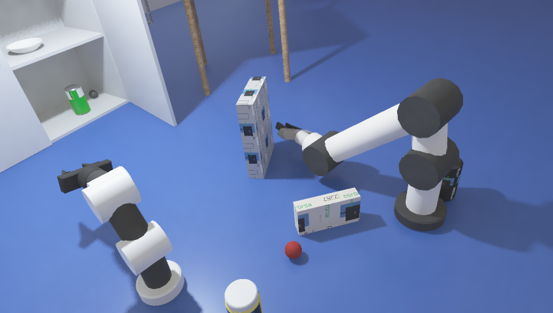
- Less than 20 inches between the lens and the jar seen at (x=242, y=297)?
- nope
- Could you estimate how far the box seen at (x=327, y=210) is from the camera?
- 37.0 inches.
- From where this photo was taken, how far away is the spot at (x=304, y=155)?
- The spot at (x=304, y=155) sits about 43.0 inches away.
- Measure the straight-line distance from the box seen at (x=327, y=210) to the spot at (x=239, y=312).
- About 14.5 inches.
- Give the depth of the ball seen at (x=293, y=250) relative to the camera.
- That's 34.9 inches.
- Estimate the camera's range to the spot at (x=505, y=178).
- Looks like 42.2 inches.
